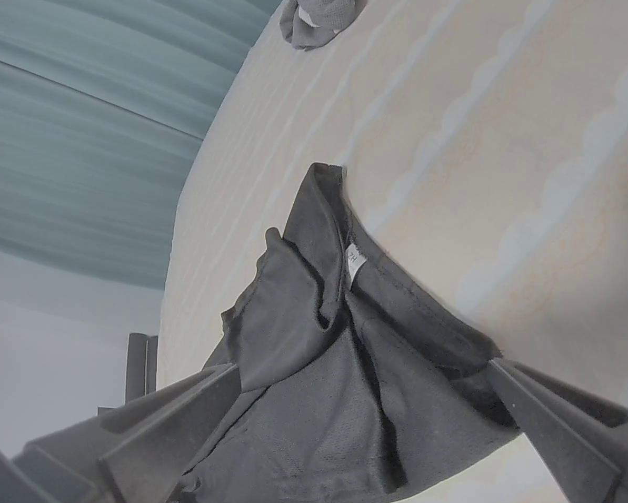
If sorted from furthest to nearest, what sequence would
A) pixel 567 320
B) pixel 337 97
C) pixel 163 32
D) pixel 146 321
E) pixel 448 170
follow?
pixel 146 321 → pixel 163 32 → pixel 337 97 → pixel 448 170 → pixel 567 320

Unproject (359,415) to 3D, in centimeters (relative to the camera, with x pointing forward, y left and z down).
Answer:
(13.0, -2.1, 8.6)

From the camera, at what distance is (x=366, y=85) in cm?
20.9

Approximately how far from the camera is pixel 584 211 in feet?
0.24

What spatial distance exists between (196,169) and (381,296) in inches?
48.21

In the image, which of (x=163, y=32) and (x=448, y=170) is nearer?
(x=448, y=170)

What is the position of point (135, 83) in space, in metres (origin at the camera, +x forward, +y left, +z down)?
(1.189, 0.985, -0.859)

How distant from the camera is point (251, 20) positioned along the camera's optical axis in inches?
43.02

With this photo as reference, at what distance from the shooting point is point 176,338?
675 millimetres

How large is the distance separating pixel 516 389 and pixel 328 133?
0.24m

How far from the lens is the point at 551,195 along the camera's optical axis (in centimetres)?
8.4

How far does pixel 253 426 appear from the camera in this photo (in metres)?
0.23

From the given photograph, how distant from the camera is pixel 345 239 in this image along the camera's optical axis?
0.592ft

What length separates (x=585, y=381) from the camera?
2.44 inches

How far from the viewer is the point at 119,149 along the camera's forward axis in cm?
143.4

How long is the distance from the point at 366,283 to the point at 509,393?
100 millimetres

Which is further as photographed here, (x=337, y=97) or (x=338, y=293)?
(x=337, y=97)

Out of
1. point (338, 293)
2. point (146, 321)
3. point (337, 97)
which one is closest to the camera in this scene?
point (338, 293)

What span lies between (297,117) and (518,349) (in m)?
0.32

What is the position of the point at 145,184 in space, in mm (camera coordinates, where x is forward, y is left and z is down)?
(1653, 1123, -417)

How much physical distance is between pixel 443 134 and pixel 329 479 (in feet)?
0.68

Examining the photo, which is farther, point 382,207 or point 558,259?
point 382,207

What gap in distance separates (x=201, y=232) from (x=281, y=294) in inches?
18.64
